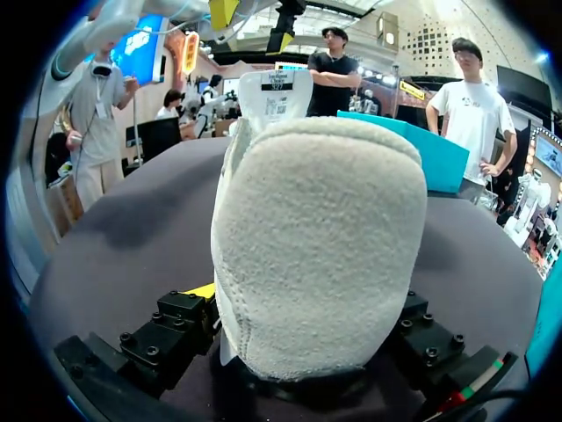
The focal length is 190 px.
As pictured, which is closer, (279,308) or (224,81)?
(279,308)

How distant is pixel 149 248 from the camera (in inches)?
6.10

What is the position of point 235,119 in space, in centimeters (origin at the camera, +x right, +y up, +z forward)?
(-81.5, 138.1, 228.5)

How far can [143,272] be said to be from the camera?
0.419 feet

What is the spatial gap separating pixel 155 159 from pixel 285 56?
669.7 cm

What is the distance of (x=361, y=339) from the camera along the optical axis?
49mm

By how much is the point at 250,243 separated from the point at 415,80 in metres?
7.002

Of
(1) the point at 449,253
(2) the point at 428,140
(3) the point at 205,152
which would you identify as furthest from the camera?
(3) the point at 205,152

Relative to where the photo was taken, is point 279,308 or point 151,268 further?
point 151,268

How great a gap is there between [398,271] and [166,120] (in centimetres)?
165.6

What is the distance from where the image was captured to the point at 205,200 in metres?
0.250

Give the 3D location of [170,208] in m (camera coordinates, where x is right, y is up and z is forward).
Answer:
(-0.176, 0.011, 0.224)

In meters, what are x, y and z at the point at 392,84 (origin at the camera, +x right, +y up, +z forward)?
(3.068, 4.074, 4.044)

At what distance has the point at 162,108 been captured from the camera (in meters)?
1.751

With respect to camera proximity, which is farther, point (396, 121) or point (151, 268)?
point (396, 121)

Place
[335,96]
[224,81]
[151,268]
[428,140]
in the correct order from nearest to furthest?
1. [151,268]
2. [428,140]
3. [335,96]
4. [224,81]

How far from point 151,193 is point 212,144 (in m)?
0.420

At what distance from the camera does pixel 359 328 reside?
0.159 feet

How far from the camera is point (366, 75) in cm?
406.9

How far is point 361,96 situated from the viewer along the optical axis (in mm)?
3907

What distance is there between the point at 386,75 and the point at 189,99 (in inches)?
219.98

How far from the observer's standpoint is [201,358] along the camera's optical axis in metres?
0.080

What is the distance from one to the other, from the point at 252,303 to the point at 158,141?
169.2 cm
